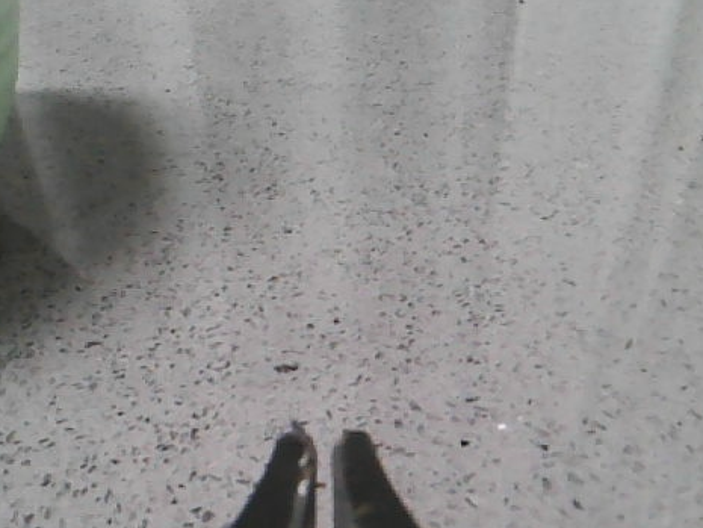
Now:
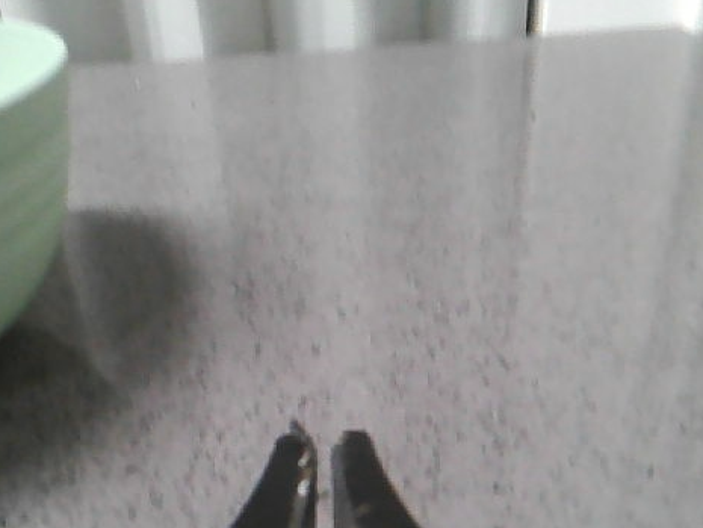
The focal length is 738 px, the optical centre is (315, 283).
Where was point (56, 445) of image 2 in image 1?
[13, 321]
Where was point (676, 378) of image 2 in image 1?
[659, 257]
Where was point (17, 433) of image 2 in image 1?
out of view
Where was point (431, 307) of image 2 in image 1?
[409, 189]
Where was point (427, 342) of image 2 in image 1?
[404, 223]
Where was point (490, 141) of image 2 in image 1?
[476, 26]
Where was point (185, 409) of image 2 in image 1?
[149, 287]
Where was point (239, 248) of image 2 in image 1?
[209, 131]
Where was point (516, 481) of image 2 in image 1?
[491, 355]
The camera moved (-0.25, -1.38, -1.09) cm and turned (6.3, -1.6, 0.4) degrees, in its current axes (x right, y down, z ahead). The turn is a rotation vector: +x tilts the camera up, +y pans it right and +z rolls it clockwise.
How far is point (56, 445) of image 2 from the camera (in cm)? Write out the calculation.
Match in image 1: (13, 321)
Lens distortion: small
With the camera's turn undone = (13, 321) rotated by (-6.3, 1.6, -0.4) degrees = (34, 404)
Disparity in y = 404 - 445 = -41 px
Pixels from centre = 404 - 283 = 121 px
Depth = (focal length * move down - pixels from centre * move ahead) / disparity = (738 * (-1.38) - 121 * (-1.09)) / (-41) = (-1018.44 - (-131.89)) / (-41) = -886.55 / (-41) = 21.6 cm
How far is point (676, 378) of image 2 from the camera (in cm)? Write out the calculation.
Match in image 1: (659, 257)
Lens distortion: small
With the camera's turn undone = (659, 257) rotated by (-6.3, 1.6, -0.4) degrees = (685, 336)
Disparity in y = 336 - 378 = -42 px
Pixels from centre = 336 - 283 = 53 px
Depth = (focal length * move down - pixels from centre * move ahead) / disparity = (738 * (-1.38) - 53 * (-1.09)) / (-42) = (-1018.44 - (-57.77)) / (-42) = -960.67 / (-42) = 22.9 cm
